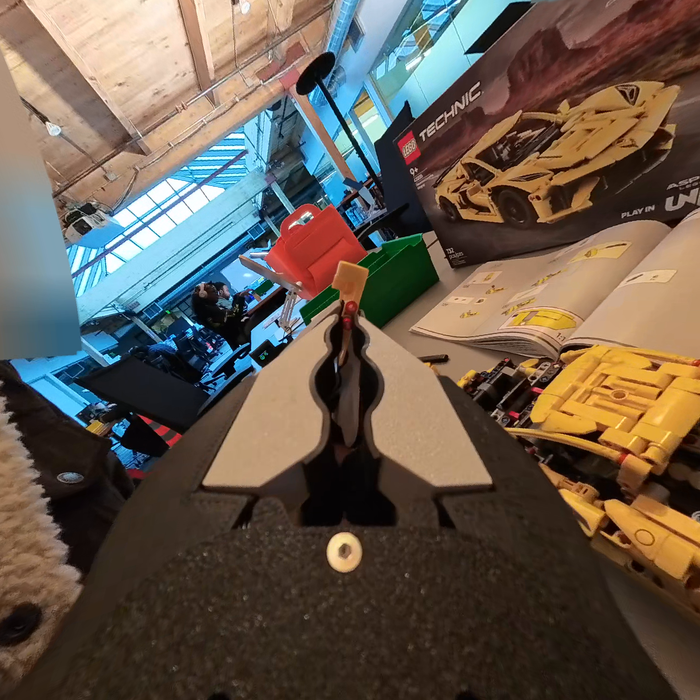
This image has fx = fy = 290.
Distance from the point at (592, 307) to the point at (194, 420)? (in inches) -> Approx. 46.2 inches
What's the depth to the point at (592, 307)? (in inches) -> Approx. 10.9 inches
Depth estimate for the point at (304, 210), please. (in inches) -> Approx. 42.0 inches
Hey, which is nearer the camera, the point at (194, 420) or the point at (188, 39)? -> The point at (194, 420)
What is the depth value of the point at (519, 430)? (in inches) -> Approx. 7.1 inches
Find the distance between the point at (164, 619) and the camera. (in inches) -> Approx. 1.7 inches
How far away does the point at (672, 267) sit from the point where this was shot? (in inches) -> Approx. 9.3 inches
